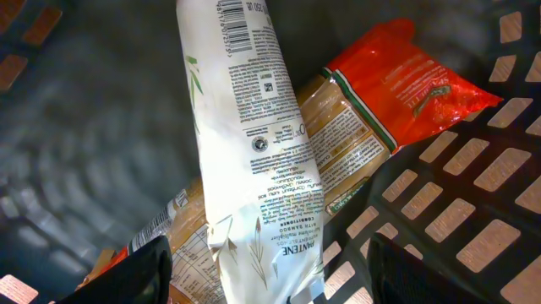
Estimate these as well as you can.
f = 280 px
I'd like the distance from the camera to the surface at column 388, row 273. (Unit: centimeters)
7.8 centimeters.
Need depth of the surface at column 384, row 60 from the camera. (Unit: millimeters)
Approximately 153 millimeters.
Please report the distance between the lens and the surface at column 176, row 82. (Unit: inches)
Somewhere near 7.5 inches.
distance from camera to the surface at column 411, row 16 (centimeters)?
The surface at column 411, row 16 sits about 18.6 centimeters away.
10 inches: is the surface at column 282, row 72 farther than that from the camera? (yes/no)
No
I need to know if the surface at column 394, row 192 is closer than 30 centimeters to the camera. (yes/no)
Yes
